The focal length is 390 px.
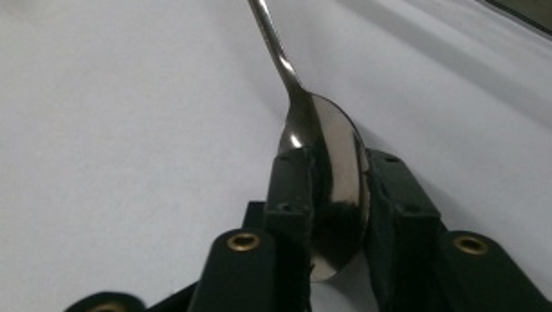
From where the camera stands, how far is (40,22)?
0.536 feet

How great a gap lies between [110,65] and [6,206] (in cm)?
5.9

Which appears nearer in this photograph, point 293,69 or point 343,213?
point 343,213

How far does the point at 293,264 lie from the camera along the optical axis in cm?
7.3

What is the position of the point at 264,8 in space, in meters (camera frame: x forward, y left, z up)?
(0.146, 0.004, 0.055)

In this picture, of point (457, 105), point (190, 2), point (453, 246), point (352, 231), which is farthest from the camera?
point (190, 2)

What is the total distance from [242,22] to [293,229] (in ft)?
0.325

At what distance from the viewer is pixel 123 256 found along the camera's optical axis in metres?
0.118

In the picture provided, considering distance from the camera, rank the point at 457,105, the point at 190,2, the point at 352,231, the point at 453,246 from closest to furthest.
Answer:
the point at 453,246, the point at 352,231, the point at 457,105, the point at 190,2

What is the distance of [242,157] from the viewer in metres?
0.125

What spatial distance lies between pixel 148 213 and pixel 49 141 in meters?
0.049

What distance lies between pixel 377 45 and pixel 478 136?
45mm

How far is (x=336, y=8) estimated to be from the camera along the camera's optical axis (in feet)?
0.469

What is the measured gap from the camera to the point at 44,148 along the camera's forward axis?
13.8 centimetres

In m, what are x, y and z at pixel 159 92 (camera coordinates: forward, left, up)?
(0.140, 0.041, 0.022)

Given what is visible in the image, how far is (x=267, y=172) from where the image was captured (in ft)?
0.396

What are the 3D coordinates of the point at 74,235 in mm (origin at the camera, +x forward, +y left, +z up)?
(123, 62, -24)

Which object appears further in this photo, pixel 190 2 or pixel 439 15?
pixel 190 2

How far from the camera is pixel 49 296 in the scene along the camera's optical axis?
0.384 ft

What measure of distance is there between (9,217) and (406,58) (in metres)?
0.140

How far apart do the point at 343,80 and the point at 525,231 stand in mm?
70

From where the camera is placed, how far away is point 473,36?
12.9 centimetres
